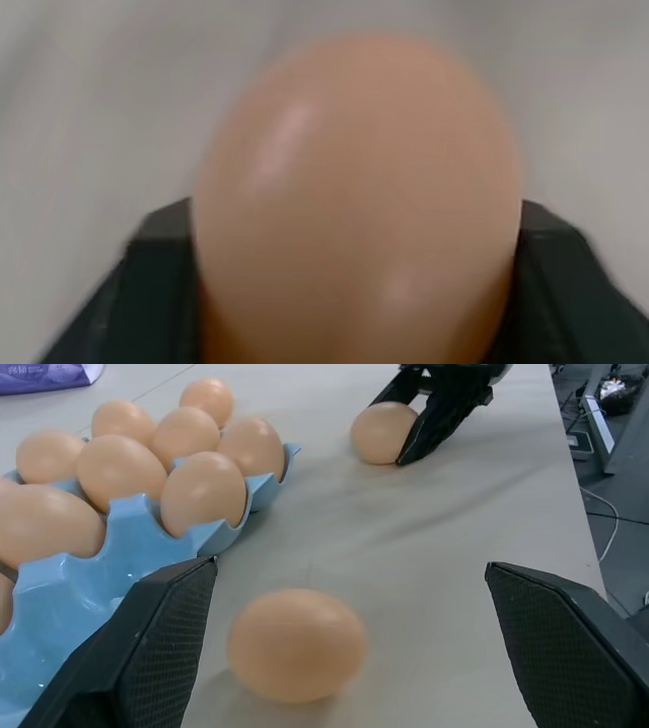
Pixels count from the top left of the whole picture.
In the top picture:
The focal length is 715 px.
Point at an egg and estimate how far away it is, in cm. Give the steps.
Location: (359, 237)
Edges: (195, 240), (515, 240)
Apparent size = 515 - 195 = 320 px
Actual size ≈ 3.3 cm
Distance from the camera = focal length * actual size / apparent size = 715 * 3.3 / 320 = 7.4 cm
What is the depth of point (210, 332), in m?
0.073
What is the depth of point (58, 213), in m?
0.119
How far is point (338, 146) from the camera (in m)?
0.072
